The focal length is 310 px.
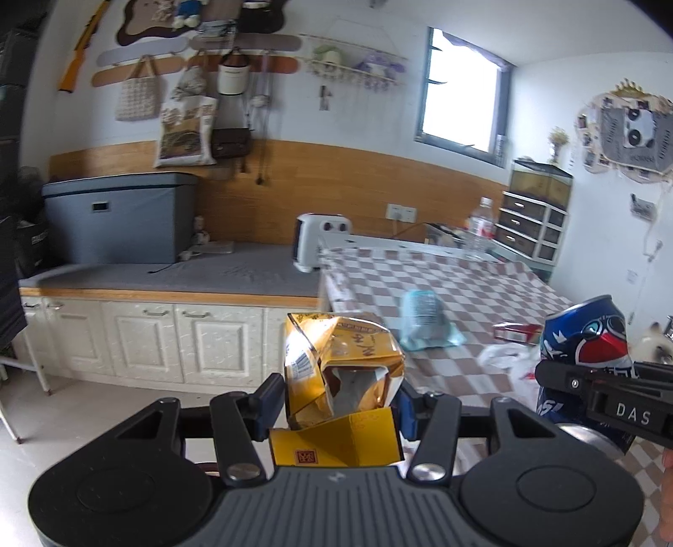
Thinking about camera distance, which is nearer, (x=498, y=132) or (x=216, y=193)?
(x=216, y=193)

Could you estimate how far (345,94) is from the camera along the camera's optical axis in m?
1.369

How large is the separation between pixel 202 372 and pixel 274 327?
0.393 meters

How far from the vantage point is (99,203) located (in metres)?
1.019

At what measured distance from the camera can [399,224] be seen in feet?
5.647

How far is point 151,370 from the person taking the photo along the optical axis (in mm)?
1197

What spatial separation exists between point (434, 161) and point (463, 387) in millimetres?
1610

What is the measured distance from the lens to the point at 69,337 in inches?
41.16

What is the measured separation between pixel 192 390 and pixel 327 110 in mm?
1525

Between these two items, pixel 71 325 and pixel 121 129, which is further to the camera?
pixel 121 129

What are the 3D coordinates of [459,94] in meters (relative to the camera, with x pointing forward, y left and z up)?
(1.521, -0.769, 1.334)

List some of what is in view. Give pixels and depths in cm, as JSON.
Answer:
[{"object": "crushed yellow carton", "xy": [343, 379], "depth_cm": 13.0}]

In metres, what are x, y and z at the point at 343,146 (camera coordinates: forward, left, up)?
(1.493, -0.033, 0.840)

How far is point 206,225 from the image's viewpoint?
1523 millimetres

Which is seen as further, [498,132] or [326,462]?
[498,132]

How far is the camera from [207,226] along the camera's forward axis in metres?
1.527

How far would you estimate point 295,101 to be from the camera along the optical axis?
4.406 ft

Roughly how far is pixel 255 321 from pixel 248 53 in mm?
1357
